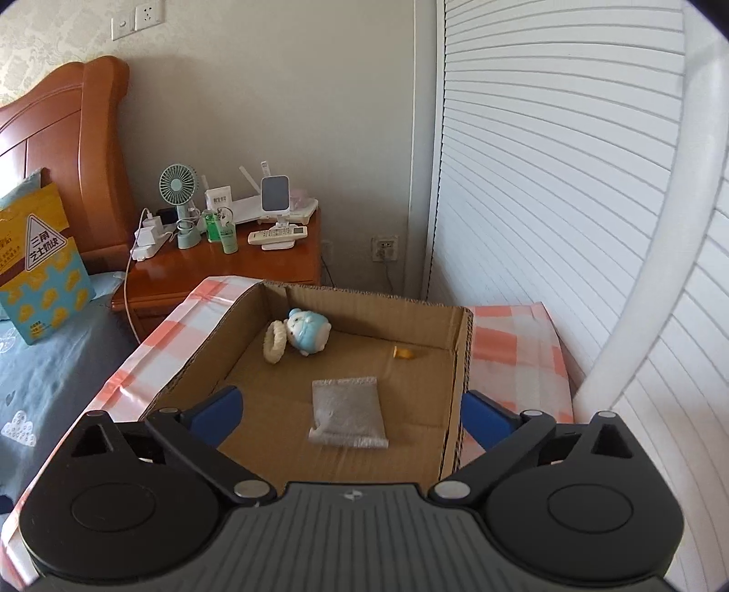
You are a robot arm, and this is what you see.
Would a 10 centimetres slot accommodate the grey pouch widthwise?
yes
Which is further off, the grey pouch or the glossy wooden nightstand?
the glossy wooden nightstand
